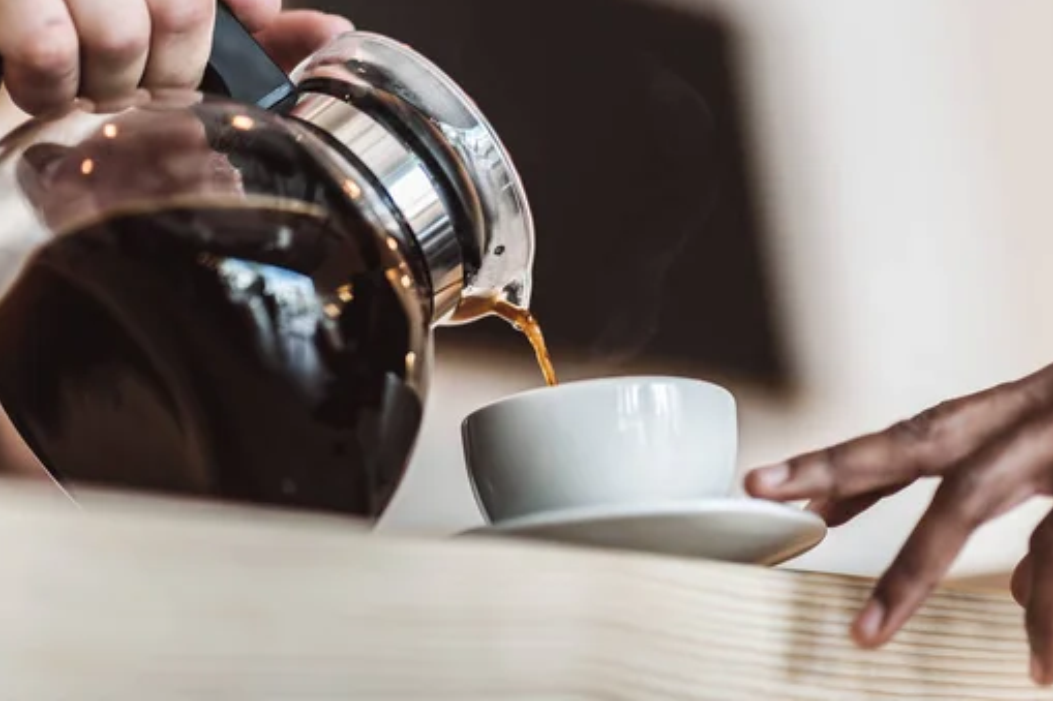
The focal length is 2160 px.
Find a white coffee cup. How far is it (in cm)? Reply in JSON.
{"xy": [600, 445], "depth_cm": 81.1}
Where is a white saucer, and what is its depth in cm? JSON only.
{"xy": [679, 530], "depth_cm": 76.4}
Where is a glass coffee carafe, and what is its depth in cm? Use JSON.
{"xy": [243, 273], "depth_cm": 72.7}
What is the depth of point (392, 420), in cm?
75.2
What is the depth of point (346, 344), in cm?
73.9
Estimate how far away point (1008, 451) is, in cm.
92.7
